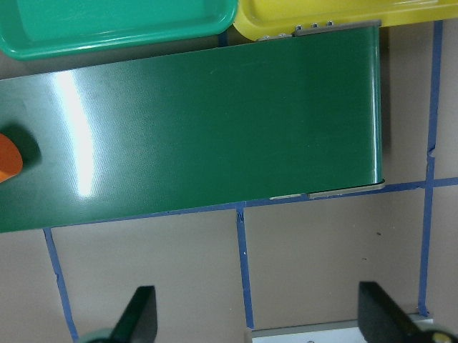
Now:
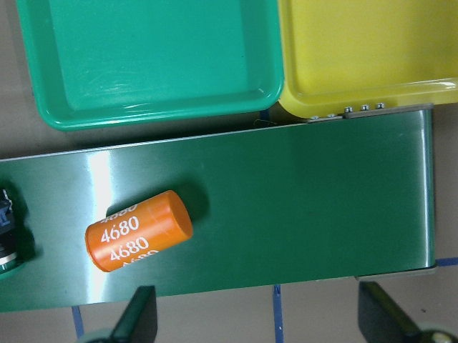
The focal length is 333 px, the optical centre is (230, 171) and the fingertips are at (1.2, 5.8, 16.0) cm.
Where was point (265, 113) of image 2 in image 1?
[224, 39]
